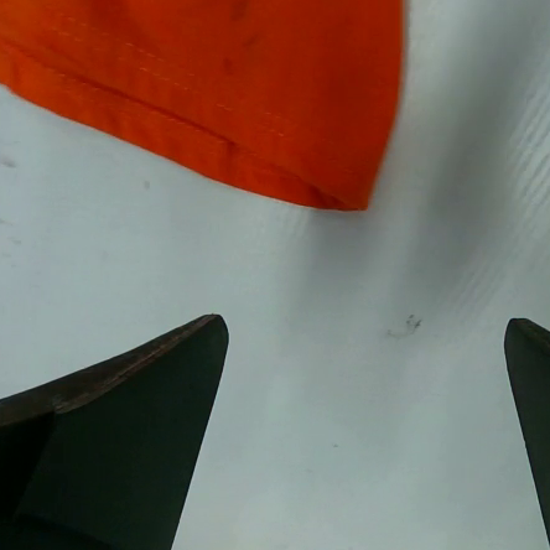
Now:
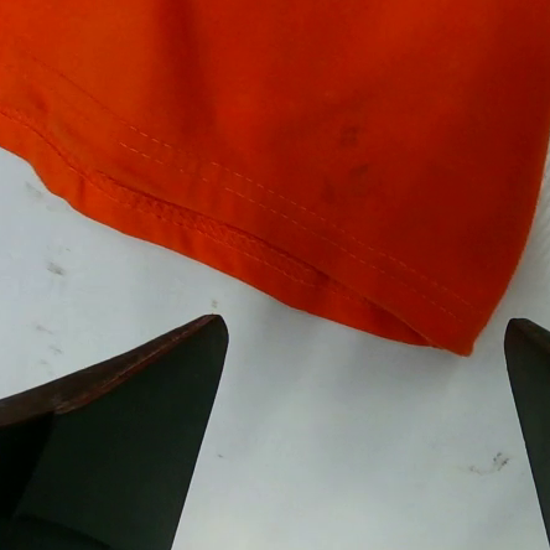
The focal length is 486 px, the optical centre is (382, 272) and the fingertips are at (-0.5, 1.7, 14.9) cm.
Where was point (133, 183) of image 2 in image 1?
[58, 65]
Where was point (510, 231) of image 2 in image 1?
[383, 82]
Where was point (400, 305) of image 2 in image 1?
[301, 164]
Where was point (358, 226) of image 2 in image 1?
[256, 94]
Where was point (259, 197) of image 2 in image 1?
[171, 75]
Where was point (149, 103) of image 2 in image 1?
out of view
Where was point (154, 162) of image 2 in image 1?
[74, 43]
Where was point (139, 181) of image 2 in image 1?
[62, 60]
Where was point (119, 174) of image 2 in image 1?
[44, 54]
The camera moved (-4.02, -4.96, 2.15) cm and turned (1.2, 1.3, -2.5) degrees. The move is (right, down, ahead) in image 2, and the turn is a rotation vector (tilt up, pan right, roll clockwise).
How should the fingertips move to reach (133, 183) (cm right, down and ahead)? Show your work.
Match in image 1: (58, 65)
Lens distortion: small
Corrected for the turn = (58, 65) rotated by (-1.2, -1.3, 2.5) degrees = (54, 60)
Parallax in y = 60 - 183 = -123 px
Pixels from centre = 60 - 272 = -212 px
Depth = (focal length * move down - pixels from centre * move ahead) / parallax = (486 * (-4.96) - (-212) * 2.15) / (-123) = (-2410.56 - (-455.8)) / (-123) = -1954.76 / (-123) = 15.9 cm
Right of the camera: about -8.3 cm
Down from the camera: about -2.9 cm
From the fingertips = (right, down, depth) - fingertips = (-8.3, -2.9, 15.9) - (-0.5, 1.7, 14.9) = (-7.8, -4.6, 1.0) cm
If I closed now, would that point be between the fingertips? no
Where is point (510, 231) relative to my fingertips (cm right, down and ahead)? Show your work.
Match in image 1: (383, 82)
Lens distortion: small
Corrected for the turn = (383, 82) rotated by (-1.2, -1.3, 2.5) degrees = (380, 94)
Parallax in y = 94 - 231 = -137 px
Pixels from centre = 94 - 272 = -178 px
Depth = (focal length * move down - pixels from centre * move ahead) / parallax = (486 * (-4.96) - (-178) * 2.15) / (-137) = (-2410.56 - (-382.7)) / (-137) = -2027.86 / (-137) = 14.8 cm
Right of the camera = (x - centre x) * depth / focal length = (510 - 382) * 14.8 / 486 = 3.9 cm
Down from the camera = (y - centre y) * depth / focal length = (231 - 272) * 14.8 / 486 = -1.2 cm
From the fingertips = (right, down, depth) - fingertips = (3.9, -1.2, 14.8) - (-0.5, 1.7, 14.9) = (4.4, -2.9, -0.1) cm
If I closed now, would that point be between the fingertips? no
